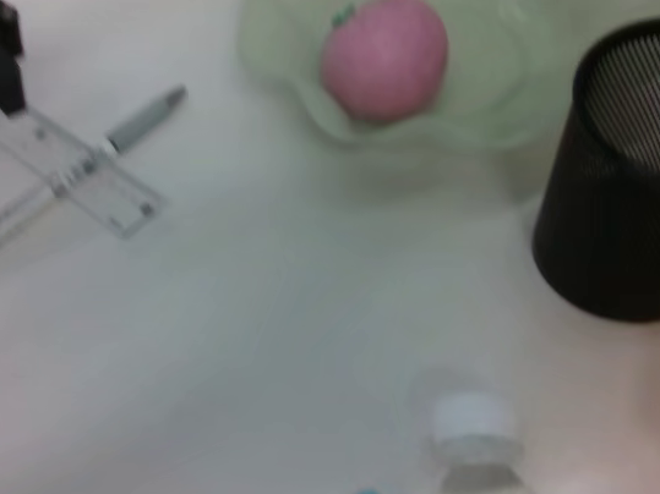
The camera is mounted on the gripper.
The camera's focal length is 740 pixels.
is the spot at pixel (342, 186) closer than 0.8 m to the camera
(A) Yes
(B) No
A
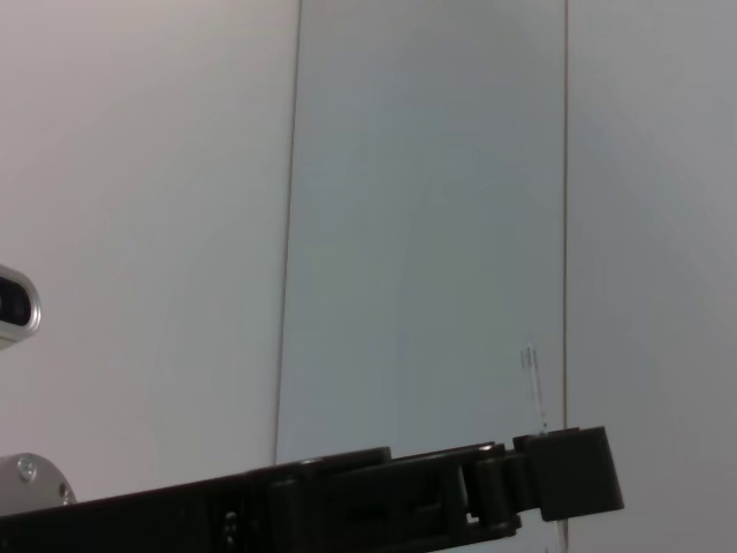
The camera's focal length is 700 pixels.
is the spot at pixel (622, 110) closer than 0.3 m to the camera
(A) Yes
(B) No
B
